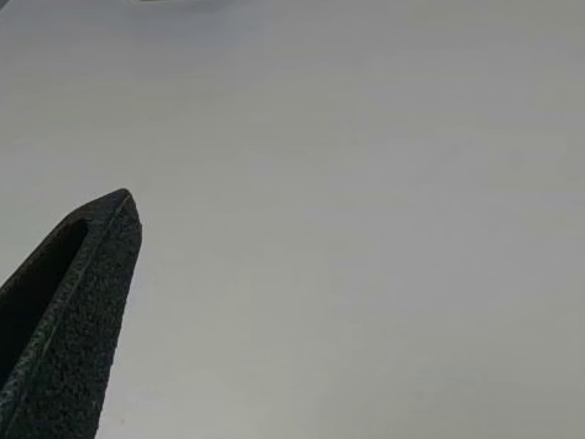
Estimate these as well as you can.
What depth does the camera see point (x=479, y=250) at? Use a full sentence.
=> Point (x=479, y=250) lies at roughly 305 mm from the camera.
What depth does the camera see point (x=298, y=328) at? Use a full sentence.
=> Point (x=298, y=328) lies at roughly 289 mm from the camera.
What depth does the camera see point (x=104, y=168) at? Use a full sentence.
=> Point (x=104, y=168) lies at roughly 390 mm from the camera.
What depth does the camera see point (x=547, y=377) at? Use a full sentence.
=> Point (x=547, y=377) lies at roughly 253 mm from the camera.
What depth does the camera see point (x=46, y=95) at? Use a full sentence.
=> Point (x=46, y=95) lies at roughly 455 mm from the camera.
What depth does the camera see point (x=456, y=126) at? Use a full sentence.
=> Point (x=456, y=126) lies at roughly 374 mm from the camera.
